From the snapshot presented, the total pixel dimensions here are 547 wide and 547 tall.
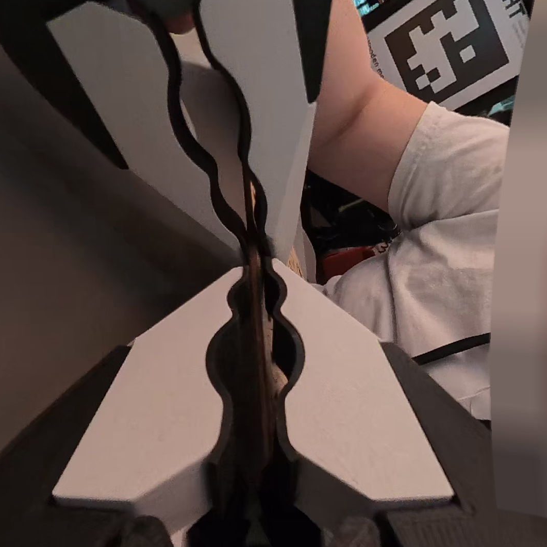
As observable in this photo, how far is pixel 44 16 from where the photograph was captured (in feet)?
0.356

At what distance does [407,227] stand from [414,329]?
0.116 metres

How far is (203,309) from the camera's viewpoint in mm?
107

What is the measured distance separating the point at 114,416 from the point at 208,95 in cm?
25.2

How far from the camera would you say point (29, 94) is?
15.3cm

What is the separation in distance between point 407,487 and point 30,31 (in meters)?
0.135

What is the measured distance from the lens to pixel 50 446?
0.227 ft

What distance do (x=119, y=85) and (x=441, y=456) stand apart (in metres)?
0.119

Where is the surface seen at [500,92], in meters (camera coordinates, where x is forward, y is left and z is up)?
(0.725, -0.375, 0.294)

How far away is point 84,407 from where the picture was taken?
7.7 cm

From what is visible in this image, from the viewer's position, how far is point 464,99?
0.748 metres

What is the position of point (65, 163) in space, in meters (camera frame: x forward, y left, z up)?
(0.158, 0.079, 0.040)

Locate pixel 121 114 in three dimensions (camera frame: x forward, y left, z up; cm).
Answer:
(12.1, 4.4, 4.4)

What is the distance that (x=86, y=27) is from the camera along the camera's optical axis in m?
0.110

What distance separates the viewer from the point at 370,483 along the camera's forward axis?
0.064 metres

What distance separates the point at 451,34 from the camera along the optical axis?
739 millimetres
